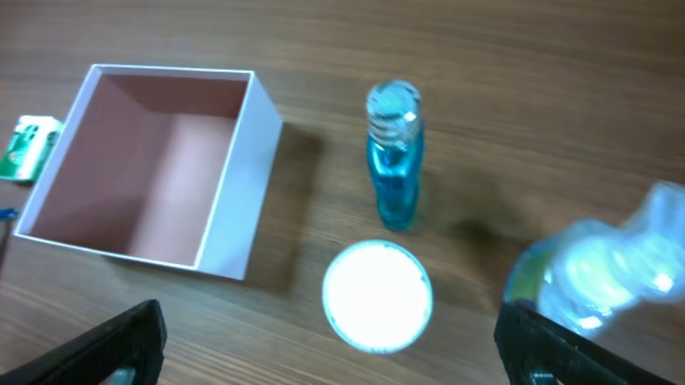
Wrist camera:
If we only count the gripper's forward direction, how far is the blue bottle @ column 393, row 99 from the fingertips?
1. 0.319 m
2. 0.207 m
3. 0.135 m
3. 0.135 m
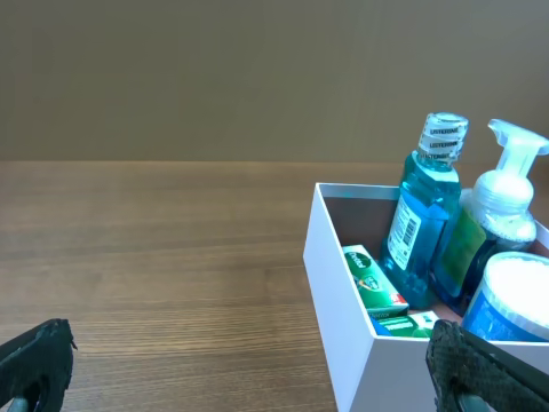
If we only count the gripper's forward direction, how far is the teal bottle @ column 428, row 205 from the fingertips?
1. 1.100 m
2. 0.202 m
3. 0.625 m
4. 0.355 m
2. 0.202 m
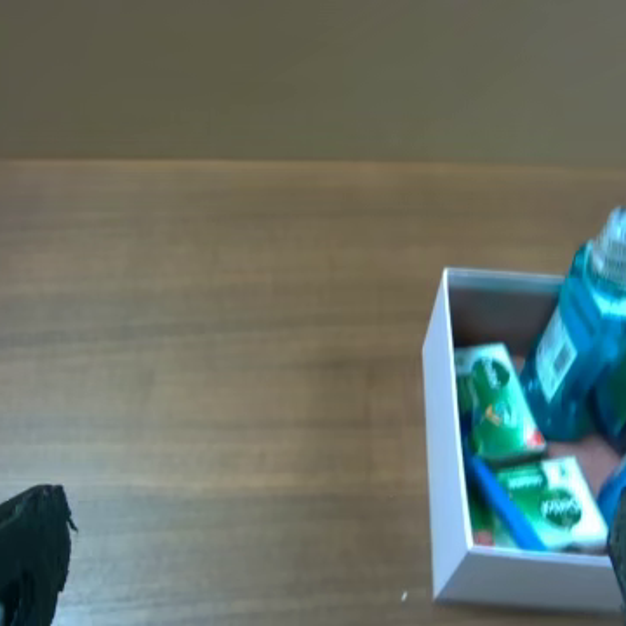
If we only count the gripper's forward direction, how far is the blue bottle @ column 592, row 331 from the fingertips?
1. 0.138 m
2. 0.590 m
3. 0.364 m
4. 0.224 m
4. 0.224 m
